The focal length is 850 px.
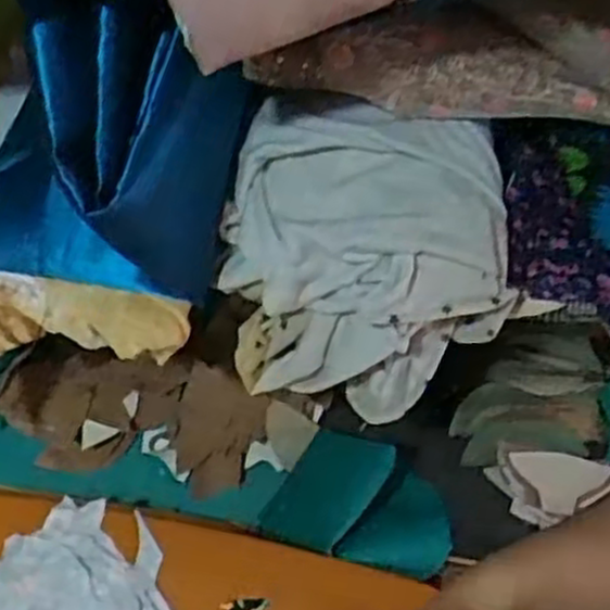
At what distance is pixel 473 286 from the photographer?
0.530 m

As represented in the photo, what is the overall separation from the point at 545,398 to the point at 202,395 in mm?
316

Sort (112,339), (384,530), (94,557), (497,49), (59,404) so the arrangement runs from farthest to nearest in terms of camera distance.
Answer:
1. (59,404)
2. (384,530)
3. (94,557)
4. (112,339)
5. (497,49)

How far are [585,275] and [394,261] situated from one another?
125 mm

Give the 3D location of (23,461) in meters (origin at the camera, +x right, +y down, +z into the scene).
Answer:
(-0.275, 0.153, 0.822)

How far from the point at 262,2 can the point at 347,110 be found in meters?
0.145

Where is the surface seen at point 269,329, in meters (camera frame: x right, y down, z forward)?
(-0.025, 0.017, 0.596)

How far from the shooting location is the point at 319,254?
53.4cm

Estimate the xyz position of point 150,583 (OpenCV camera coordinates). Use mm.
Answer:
(-116, 209, 629)

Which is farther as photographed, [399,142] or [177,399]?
[177,399]

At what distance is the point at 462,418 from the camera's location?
2.494 ft

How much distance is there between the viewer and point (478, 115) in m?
0.550

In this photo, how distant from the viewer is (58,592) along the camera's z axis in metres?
0.623

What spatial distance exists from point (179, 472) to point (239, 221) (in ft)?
1.044

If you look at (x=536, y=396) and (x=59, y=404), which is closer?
(x=536, y=396)

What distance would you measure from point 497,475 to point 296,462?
18.1 centimetres

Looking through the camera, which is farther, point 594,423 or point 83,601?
point 594,423

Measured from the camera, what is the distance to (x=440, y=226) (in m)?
0.522

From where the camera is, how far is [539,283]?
1.835ft

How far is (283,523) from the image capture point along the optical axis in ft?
2.532

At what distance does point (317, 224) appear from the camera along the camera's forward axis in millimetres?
537

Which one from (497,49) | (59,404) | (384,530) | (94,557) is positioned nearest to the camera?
(497,49)

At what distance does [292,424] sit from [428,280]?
0.314 m
